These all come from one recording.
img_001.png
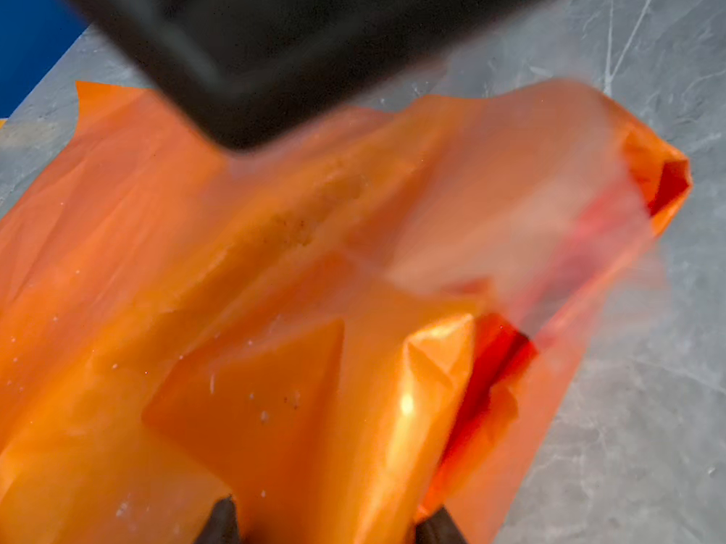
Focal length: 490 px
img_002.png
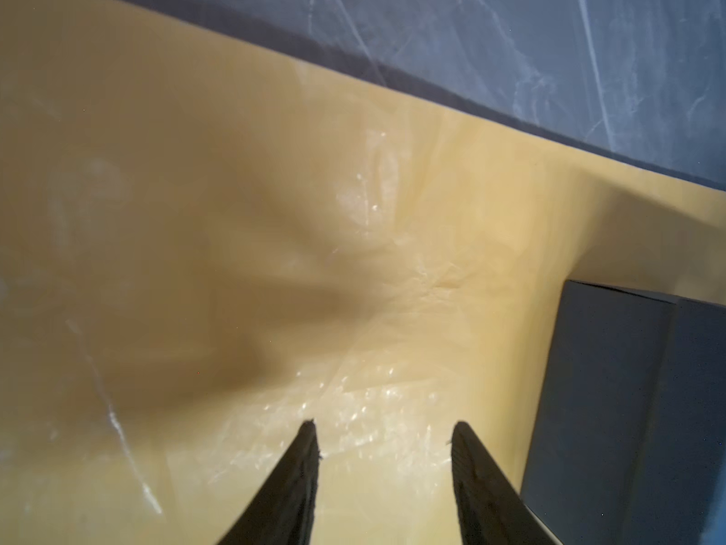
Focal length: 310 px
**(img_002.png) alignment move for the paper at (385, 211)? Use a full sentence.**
The in-plane displacement between the gripper axis and the paper at (385, 211) amounts to 0.1 centimeters right and 5.1 centimeters up.

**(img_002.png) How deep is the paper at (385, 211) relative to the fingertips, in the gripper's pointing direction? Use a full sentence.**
Ignoring sideways offset, the paper at (385, 211) is ahead of the fingertips along the gripper's axis by 5.7 centimeters.

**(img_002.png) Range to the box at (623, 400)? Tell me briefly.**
The depth of the box at (623, 400) is 14.1 centimeters.

